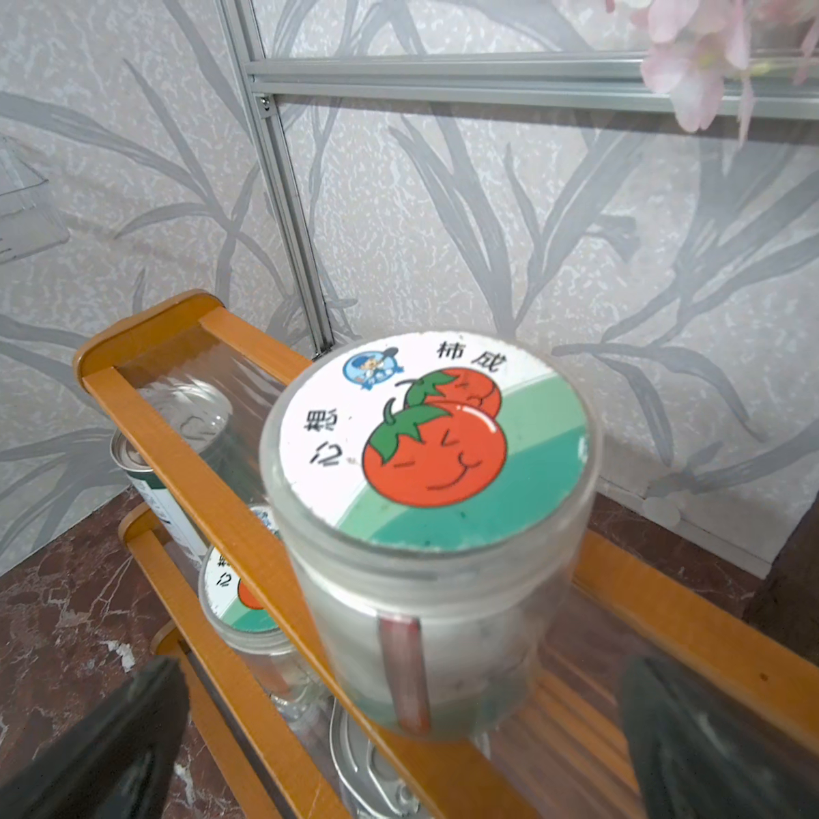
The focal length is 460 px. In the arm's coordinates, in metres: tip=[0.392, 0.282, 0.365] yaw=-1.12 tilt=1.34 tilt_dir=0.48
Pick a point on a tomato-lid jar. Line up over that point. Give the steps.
Tomato-lid jar: at (435, 540)
Where the gripper would land: (430, 769)
Gap right in the image ~ 0.009 m
Gap up in the image ~ 0.014 m
Image right, in the arm's axes = (cos(yaw), sin(yaw)) = (cos(-1.12), sin(-1.12)) = (0.436, -0.900)
Image up, in the arm's axes = (-sin(yaw), cos(yaw)) = (0.900, 0.436)
Move = gap right * image right + gap up * image up = 0.009 * (0.436, -0.900) + 0.014 * (0.900, 0.436) = (0.017, -0.002) m
Target = tip + move = (0.392, 0.282) + (0.017, -0.002) = (0.409, 0.280) m
Length of the move = sqrt(0.017**2 + (-0.002)**2) = 0.017 m
Lined up already (within 0.02 m)? 0.017 < 0.02, so yes
